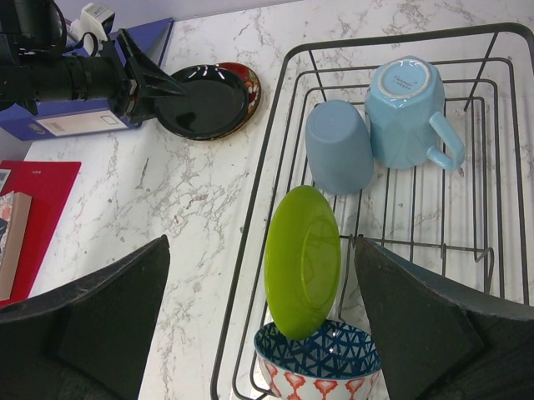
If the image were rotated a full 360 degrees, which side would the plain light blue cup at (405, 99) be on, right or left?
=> right
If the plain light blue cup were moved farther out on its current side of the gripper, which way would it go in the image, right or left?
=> right
